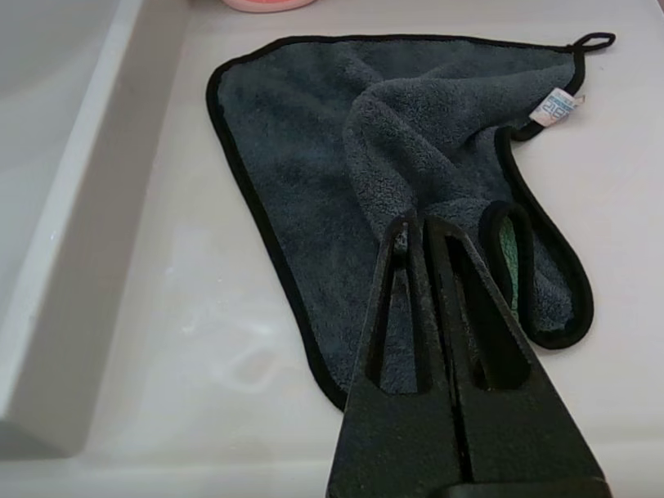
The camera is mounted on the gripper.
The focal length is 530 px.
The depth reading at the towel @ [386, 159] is 28.6 cm.
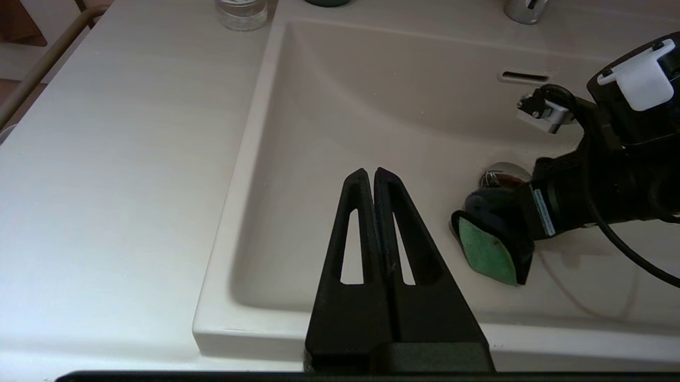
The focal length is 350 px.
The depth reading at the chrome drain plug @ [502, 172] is 44.0 cm.
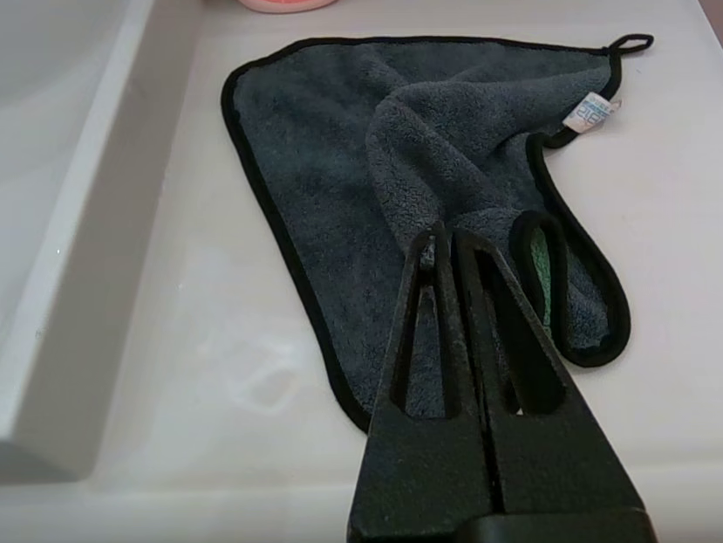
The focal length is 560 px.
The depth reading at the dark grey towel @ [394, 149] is 28.7 cm.
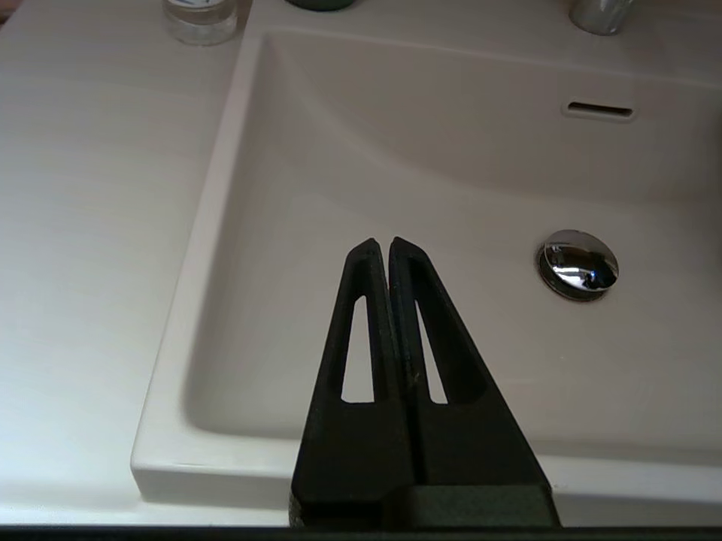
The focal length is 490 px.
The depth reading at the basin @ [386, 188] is 44.8 cm.
